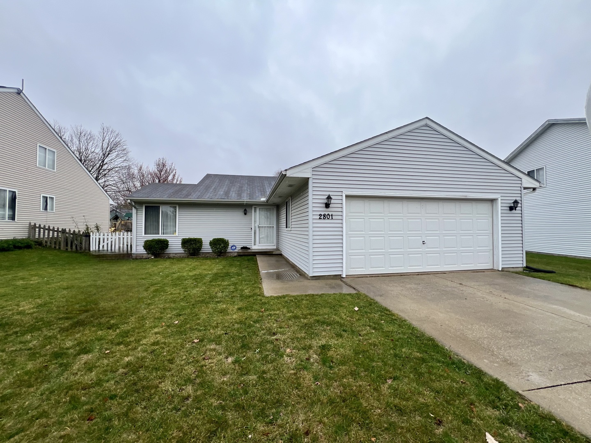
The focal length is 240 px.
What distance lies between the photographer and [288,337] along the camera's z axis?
302 cm

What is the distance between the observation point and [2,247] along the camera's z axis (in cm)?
962

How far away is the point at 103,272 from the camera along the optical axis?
283 inches

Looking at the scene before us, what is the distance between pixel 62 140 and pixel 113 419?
61.0ft

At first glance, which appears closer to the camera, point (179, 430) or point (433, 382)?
point (179, 430)

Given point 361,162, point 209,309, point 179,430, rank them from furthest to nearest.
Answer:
1. point 361,162
2. point 209,309
3. point 179,430

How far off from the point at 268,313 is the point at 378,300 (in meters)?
2.08

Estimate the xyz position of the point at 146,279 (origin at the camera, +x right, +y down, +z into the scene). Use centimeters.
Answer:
(-392, 152, 637)

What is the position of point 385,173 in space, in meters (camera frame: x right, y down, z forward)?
(2.46, -1.31, 6.55)

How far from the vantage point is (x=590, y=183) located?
33.5 feet

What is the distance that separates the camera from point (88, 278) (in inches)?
249

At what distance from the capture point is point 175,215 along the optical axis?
11.1m

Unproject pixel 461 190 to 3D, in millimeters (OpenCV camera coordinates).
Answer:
(4738, -875, 6910)

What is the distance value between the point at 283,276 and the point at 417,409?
16.0ft

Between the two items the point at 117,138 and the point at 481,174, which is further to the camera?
the point at 117,138

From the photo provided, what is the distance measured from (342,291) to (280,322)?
1.96 meters

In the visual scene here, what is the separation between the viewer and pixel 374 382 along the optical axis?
2.15 meters

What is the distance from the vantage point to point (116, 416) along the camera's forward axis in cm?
178

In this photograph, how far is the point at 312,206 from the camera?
6098 mm

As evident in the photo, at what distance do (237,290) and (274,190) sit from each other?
12.9 ft

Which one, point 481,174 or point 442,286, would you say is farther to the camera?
point 481,174

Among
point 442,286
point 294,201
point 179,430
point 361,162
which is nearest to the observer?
point 179,430

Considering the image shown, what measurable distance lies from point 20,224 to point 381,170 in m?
16.1
